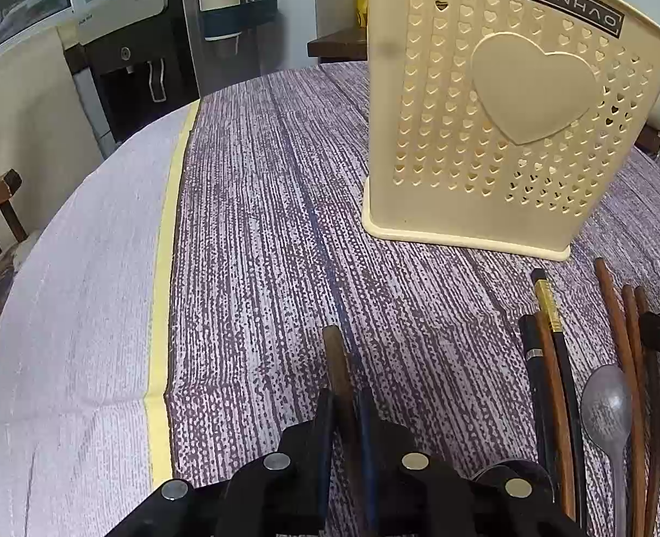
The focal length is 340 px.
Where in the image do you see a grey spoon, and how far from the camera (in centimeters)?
(604,409), 10.2 centimeters

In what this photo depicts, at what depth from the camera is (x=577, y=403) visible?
0.355 feet

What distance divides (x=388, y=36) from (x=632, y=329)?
0.636ft

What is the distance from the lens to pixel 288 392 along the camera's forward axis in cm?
12.7

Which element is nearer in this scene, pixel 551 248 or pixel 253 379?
pixel 253 379

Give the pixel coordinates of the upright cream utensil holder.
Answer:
(497, 111)

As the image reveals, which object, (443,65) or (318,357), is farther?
(318,357)

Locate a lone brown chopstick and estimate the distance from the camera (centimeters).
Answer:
(336,360), 13.3 centimeters

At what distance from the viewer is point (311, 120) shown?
11.23 inches

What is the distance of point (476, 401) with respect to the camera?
12.0 cm

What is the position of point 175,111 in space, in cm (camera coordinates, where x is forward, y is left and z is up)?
(33.6, 18.2, 19.1)

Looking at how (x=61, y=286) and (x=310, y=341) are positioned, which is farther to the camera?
(x=61, y=286)

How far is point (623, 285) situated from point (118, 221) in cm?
35.2

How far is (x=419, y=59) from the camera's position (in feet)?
0.34

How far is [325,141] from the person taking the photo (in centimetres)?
25.3

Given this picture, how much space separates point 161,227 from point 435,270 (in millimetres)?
169

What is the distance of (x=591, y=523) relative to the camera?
74 mm

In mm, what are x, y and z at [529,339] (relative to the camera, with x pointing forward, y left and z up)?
(131, -92, -30)

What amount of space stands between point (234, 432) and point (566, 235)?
0.651 ft

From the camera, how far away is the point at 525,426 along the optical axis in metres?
0.11
